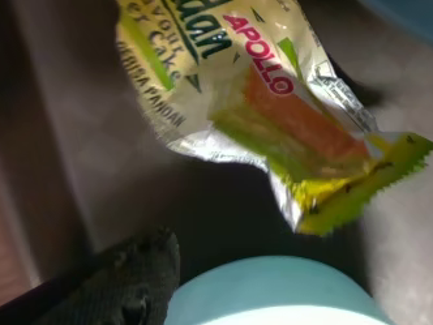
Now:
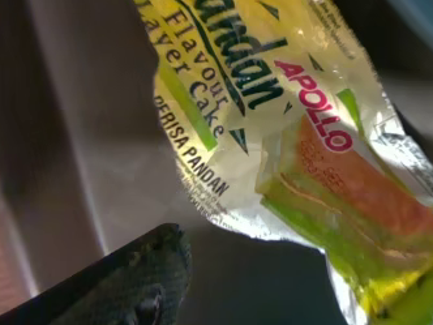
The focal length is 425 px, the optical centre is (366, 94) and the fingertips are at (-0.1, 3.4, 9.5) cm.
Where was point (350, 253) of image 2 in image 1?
[288, 164]
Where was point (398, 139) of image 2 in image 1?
[331, 80]
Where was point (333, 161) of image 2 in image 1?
[276, 102]
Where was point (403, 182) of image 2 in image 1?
[337, 119]
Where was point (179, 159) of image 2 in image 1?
[140, 97]
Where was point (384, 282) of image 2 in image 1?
[315, 183]
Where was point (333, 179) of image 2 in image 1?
[276, 116]
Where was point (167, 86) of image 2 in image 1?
[128, 33]
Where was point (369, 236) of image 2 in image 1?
[307, 158]
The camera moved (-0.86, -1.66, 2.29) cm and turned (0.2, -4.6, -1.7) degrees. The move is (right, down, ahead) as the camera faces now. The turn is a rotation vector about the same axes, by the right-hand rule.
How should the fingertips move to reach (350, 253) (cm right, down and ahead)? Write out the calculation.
Same point in image 1: (288, 164)
Lens distortion: small
Without the rotation = (288, 164) rotated by (-0.2, 4.6, 1.7) degrees = (321, 163)
Shift in y = 163 − 253 = -90 px
Pixels from centre = 163 − 94 = 69 px
Depth = (focal length × move down − pixels from centre × move ahead) / shift = (425 × (-1.66) − 69 × 2.29) / (-90) = (-705.5 − 158.01) / (-90) = -863.51 / (-90) = 9.6 cm
Right of the camera = (x − centre x) × depth / focal length = (350 − 366) × 9.6 / 425 = -0.4 cm
Down from the camera = (y − centre y) × depth / focal length = (253 − 94) × 9.6 / 425 = 3.6 cm
Offset = (right, down, depth) − fingertips = (-0.4, 3.6, 9.6) − (-0.1, 3.4, 9.5) = (-0.3, 0.2, 0.1) cm
Would closing now pinch that exact spot? yes
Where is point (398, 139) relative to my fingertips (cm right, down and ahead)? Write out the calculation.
Same point in image 1: (331, 80)
Lens distortion: small
Without the rotation = (331, 80) rotated by (-0.2, 4.6, 1.7) degrees = (366, 81)
Shift in y = 81 − 139 = -58 px
Pixels from centre = 81 − 94 = -13 px
Depth = (focal length × move down − pixels from centre × move ahead) / shift = (425 × (-1.66) − (-13) × 2.29) / (-58) = (-705.5 − (-29.77)) / (-58) = -675.73 / (-58) = 11.7 cm
Right of the camera = (x − centre x) × depth / focal length = (398 − 366) × 11.7 / 425 = 0.9 cm
Down from the camera = (y − centre y) × depth / focal length = (139 − 94) × 11.7 / 425 = 1.2 cm
Offset = (right, down, depth) − fingertips = (0.9, 1.2, 11.7) − (-0.1, 3.4, 9.5) = (1.0, -2.2, 2.2) cm
Would closing now pinch that exact spot? no
